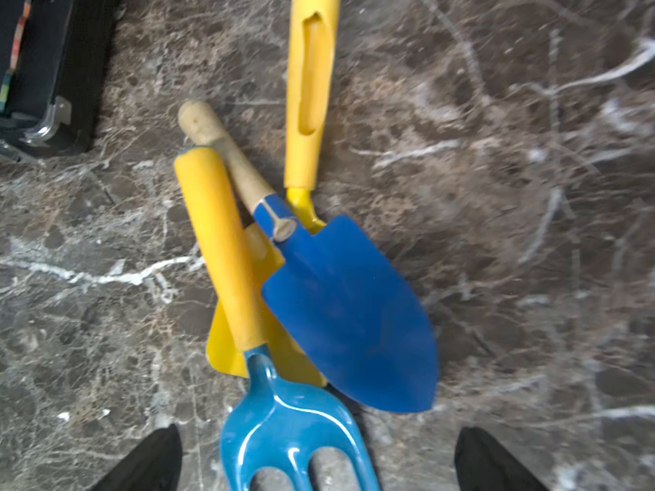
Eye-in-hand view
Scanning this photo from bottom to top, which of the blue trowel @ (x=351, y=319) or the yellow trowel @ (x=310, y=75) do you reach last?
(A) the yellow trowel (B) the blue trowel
A

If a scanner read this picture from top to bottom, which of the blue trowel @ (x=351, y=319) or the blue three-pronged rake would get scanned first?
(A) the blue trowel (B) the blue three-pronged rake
A

